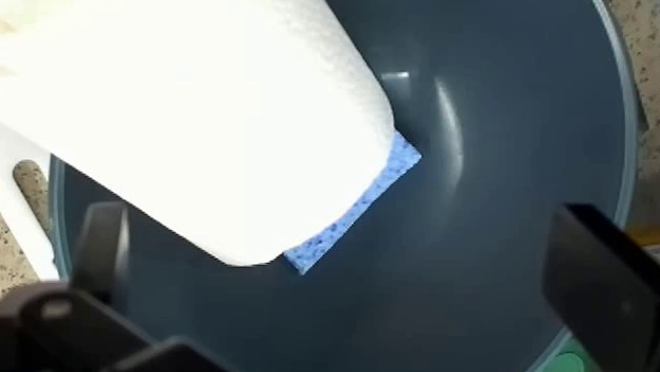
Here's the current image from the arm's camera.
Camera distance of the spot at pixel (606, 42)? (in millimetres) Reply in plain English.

The z-distance from the camera to the spot at pixel (606, 42) is 410 millimetres.

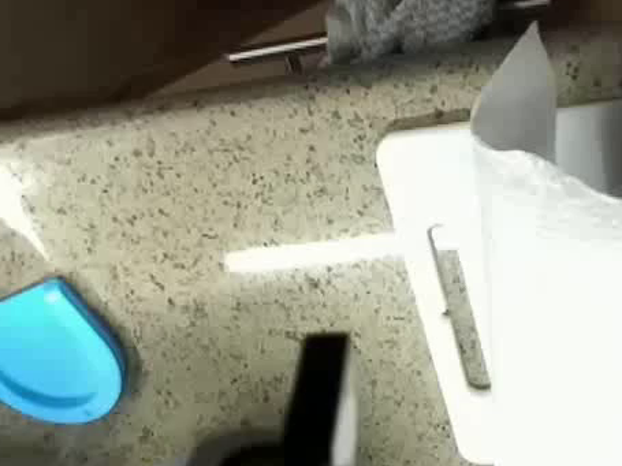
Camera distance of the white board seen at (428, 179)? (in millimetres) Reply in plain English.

The z-distance from the camera to the white board seen at (428, 179) is 547 millimetres.

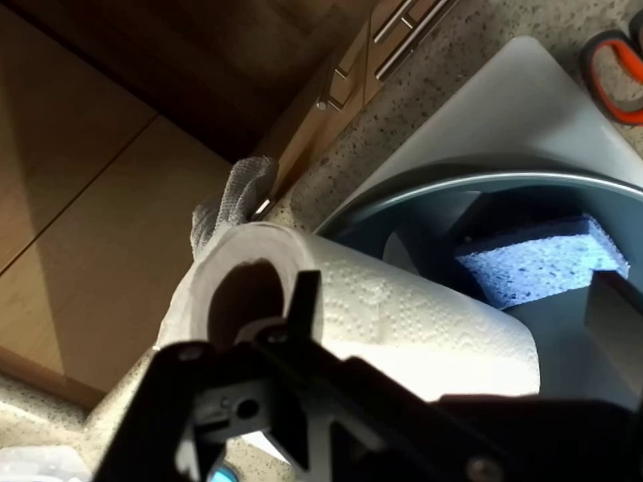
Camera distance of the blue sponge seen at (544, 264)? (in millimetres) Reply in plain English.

The z-distance from the camera to the blue sponge seen at (544, 264) is 342 millimetres.

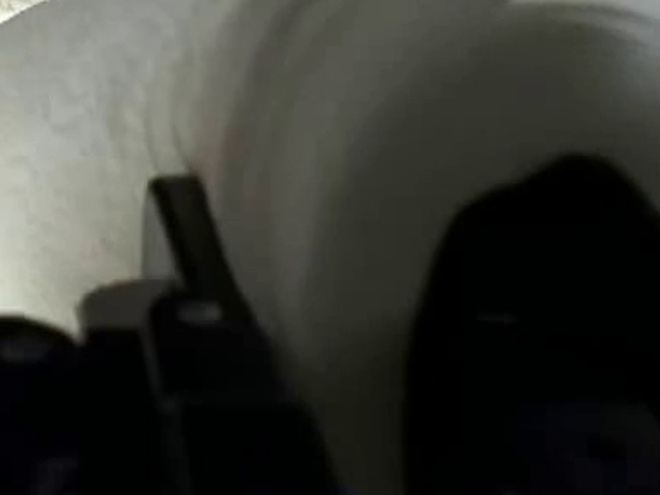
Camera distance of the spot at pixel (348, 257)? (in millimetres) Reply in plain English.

The z-distance from the camera to the spot at pixel (348, 257) is 148 millimetres.

